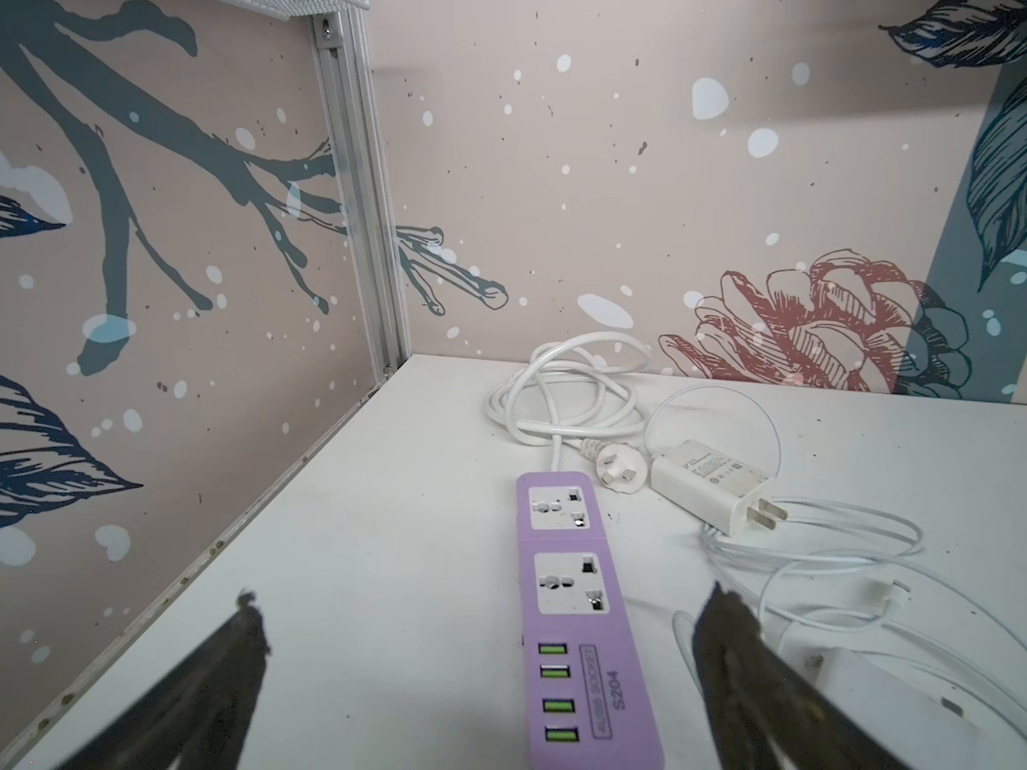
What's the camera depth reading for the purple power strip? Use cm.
About 16.9 cm from the camera.
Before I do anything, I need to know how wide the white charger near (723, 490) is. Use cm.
4.6 cm or so.
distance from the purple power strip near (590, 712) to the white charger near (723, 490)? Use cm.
Roughly 15.6 cm in a straight line.
